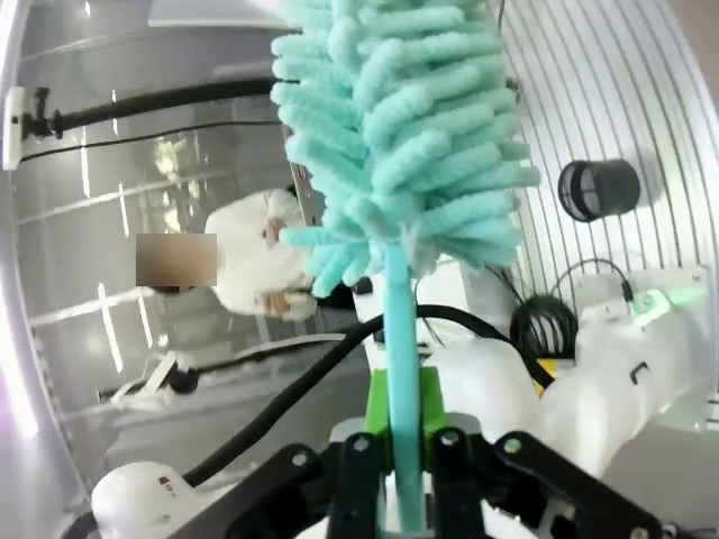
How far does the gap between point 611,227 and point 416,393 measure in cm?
46.6

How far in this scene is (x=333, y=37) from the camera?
0.121 metres

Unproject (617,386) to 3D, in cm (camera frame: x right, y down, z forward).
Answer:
(24.0, 9.5, 30.6)

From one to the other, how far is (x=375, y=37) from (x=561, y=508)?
0.489 ft

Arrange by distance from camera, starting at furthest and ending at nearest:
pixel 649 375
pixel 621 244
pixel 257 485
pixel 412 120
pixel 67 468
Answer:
pixel 67 468
pixel 621 244
pixel 649 375
pixel 412 120
pixel 257 485

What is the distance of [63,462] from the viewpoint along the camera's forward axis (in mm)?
1833

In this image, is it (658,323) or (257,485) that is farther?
(658,323)

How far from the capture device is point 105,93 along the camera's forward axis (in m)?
2.326

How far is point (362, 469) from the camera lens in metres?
0.094

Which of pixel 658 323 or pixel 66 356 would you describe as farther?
pixel 66 356

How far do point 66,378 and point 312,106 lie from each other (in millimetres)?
2503

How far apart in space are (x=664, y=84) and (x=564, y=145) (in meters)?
0.181

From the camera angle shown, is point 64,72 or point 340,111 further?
point 64,72

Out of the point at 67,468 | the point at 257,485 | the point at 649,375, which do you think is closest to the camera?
the point at 257,485

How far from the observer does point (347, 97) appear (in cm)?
13.3

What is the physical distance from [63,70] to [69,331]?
193.7 centimetres

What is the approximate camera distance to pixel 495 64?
0.125 m

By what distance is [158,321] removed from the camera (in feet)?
7.024

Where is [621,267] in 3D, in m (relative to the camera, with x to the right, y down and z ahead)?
(0.344, -0.017, 0.442)

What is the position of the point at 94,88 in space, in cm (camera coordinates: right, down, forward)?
(-184.5, -139.4, 230.1)

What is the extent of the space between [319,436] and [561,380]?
6.666 ft

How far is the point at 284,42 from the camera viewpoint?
13.8 centimetres

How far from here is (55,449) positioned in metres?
1.812
